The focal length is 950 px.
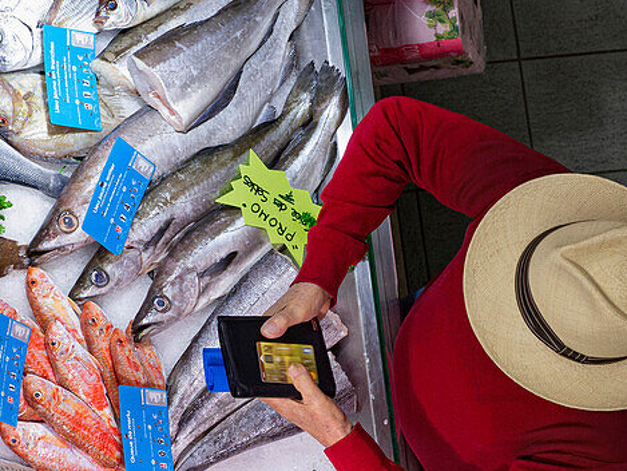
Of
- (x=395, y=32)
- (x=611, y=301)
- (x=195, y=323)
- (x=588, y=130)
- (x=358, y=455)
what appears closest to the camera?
(x=611, y=301)

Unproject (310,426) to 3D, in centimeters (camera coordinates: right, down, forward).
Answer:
(0, 35, 174)

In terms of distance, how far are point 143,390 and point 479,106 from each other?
1.93 meters

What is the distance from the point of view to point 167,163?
2.11 m

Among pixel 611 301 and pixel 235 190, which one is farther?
pixel 235 190

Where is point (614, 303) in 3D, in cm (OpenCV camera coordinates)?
(44, 10, 141)

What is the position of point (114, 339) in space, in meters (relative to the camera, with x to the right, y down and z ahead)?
(-0.42, 0.22, 1.98)

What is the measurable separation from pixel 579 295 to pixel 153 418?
93cm

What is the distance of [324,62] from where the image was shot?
221 centimetres

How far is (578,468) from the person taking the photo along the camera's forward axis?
61.5 inches

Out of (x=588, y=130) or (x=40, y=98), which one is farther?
(x=588, y=130)

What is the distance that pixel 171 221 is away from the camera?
2.07m

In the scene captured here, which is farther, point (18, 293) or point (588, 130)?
point (588, 130)

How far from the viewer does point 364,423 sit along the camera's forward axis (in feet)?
6.62

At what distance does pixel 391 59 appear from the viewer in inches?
108

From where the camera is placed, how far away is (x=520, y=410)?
1660 millimetres

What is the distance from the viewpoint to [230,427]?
6.47 feet

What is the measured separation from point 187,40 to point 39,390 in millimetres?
831

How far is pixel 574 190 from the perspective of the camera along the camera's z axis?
162 centimetres

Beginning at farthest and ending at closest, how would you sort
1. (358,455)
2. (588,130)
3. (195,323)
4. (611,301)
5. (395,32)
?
(588,130)
(395,32)
(195,323)
(358,455)
(611,301)

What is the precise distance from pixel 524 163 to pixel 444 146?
6.6 inches

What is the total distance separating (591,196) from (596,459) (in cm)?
44

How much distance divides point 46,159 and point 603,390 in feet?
4.11
